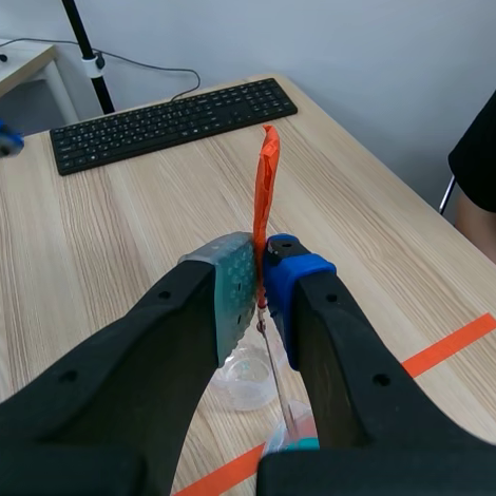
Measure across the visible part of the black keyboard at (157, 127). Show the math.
Real size ≈ 41.8 cm
Edges: (53, 153), (287, 96)
Size in pixels = √((287 − 53)² + (153 − 96)²) = 241 px
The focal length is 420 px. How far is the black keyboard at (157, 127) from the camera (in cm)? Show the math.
Distance = focal length × real size / size in pixels = 420 × 41.8 / 241 = 72.8 cm
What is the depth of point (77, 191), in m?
0.63
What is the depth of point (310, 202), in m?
0.62
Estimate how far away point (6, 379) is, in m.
0.44
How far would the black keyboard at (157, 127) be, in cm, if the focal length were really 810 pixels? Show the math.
Distance = focal length × real size / size in pixels = 810 × 41.8 / 241 = 140.5 cm
